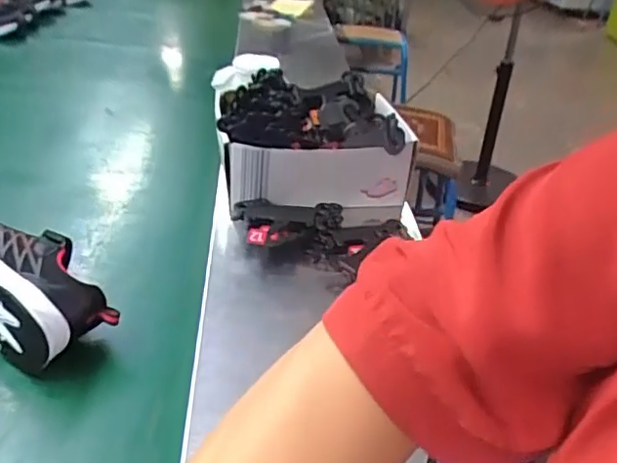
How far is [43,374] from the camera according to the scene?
1.623 ft

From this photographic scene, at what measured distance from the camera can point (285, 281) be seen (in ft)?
1.965

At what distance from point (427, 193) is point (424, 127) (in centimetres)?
21.0

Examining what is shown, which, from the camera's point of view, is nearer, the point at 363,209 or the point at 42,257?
the point at 42,257

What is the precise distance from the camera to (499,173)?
2629 millimetres

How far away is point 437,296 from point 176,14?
1.941 meters

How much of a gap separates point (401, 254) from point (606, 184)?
8.5 cm

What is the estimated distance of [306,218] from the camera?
0.653 meters

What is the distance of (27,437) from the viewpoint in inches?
17.18

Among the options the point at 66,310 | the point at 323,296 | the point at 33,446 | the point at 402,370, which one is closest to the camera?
the point at 402,370

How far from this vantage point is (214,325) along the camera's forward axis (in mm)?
528

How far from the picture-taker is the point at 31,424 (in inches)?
17.59

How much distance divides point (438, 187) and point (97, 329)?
1101mm

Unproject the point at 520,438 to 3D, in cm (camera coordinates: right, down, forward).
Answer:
(8.5, 8.2, 23.3)

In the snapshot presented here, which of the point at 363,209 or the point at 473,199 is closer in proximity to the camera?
the point at 363,209

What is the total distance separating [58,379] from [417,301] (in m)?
0.379

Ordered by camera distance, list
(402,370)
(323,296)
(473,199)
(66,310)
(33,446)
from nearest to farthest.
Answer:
(402,370) → (33,446) → (66,310) → (323,296) → (473,199)

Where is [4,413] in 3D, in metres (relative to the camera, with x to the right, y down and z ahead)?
(-0.234, 0.140, 0.453)

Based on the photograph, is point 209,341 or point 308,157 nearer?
point 209,341

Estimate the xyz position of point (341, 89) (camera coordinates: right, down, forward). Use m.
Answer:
(0.044, -0.192, 0.790)

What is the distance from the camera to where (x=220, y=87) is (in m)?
0.972

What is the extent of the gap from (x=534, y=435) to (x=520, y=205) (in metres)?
0.092

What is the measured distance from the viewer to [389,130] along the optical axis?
709 mm
